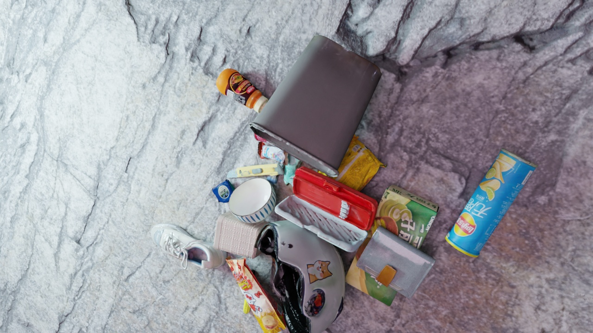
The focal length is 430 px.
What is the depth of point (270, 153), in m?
1.005
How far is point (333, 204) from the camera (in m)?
0.844
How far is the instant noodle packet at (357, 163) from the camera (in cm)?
94.6
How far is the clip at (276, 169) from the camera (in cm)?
103.9
